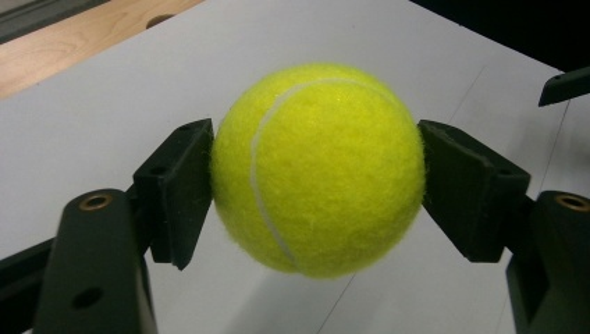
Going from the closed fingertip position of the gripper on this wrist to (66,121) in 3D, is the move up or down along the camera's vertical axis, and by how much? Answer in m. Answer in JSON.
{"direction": "up", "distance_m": 0.031}

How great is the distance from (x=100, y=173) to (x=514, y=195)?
24.2 centimetres

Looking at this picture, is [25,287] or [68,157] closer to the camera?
[25,287]

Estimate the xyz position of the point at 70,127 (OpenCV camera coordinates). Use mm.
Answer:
(-177, -31, 236)

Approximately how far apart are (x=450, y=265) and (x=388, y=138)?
0.173 metres

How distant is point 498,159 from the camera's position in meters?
0.081

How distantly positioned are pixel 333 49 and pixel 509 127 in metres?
0.198

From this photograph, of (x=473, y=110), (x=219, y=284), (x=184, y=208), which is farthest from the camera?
(x=473, y=110)

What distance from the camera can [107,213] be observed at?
7.0cm

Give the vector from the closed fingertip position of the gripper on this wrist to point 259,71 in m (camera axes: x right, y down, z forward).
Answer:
(-0.039, -0.089, 0.189)

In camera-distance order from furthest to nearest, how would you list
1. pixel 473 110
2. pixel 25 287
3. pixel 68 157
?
pixel 473 110, pixel 68 157, pixel 25 287

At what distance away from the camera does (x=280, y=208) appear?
0.084 metres

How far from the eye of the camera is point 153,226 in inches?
3.10

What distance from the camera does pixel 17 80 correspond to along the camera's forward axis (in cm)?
28.4

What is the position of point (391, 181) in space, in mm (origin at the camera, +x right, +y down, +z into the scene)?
(27, 4, 86)

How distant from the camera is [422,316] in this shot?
19.3 cm

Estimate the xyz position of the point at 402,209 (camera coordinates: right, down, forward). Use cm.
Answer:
(3.2, 1.2, 8.9)

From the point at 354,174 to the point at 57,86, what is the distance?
287mm

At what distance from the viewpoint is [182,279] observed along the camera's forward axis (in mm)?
186

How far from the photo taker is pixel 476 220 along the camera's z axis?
0.082 m

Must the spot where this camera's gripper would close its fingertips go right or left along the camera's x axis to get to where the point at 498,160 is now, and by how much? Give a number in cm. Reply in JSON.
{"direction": "right", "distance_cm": 5.0}

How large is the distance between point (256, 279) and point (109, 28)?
1.083ft

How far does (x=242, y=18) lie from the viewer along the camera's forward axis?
34.0cm

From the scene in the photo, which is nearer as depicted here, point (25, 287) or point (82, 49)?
point (25, 287)

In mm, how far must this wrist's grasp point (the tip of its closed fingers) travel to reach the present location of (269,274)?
116

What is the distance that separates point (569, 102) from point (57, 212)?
49.2 cm

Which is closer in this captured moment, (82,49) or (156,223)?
(156,223)
